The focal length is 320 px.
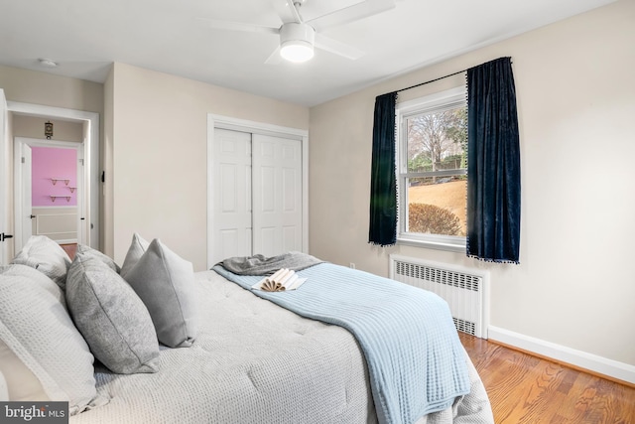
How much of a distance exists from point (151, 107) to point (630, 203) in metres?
4.05

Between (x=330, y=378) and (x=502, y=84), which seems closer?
(x=330, y=378)

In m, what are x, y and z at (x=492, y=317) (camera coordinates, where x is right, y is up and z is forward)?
(1.51, -0.91, 2.77)

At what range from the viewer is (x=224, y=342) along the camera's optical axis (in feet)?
4.24

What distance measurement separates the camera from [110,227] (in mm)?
3148

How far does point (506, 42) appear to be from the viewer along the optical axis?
2633 mm

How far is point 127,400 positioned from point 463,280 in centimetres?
275

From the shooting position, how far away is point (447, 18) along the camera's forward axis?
2334 millimetres

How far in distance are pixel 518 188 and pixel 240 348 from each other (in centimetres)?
239

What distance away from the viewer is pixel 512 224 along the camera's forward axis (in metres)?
2.53

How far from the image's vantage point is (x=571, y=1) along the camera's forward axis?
2.15 metres

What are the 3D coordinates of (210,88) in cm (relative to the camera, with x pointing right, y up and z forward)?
(-122, 141, 367)

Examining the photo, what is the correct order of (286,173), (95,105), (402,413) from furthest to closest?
(286,173)
(95,105)
(402,413)

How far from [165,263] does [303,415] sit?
2.59ft

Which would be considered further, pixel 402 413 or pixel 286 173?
pixel 286 173

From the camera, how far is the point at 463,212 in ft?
10.0

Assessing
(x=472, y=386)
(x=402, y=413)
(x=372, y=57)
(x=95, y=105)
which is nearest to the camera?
(x=402, y=413)

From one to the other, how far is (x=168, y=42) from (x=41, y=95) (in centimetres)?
162

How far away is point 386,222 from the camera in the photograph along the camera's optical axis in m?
3.47

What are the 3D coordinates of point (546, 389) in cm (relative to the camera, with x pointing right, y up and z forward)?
(147, -114, 206)

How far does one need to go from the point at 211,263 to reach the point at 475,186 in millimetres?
2906

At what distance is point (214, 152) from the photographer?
3844 mm

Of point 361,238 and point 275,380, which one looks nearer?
point 275,380
